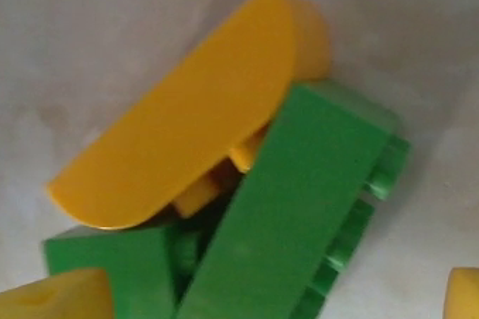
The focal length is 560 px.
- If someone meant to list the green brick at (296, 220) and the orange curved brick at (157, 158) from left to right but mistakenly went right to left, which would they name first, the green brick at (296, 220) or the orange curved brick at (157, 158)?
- The green brick.
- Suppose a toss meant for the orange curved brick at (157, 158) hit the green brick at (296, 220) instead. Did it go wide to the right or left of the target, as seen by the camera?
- Right.
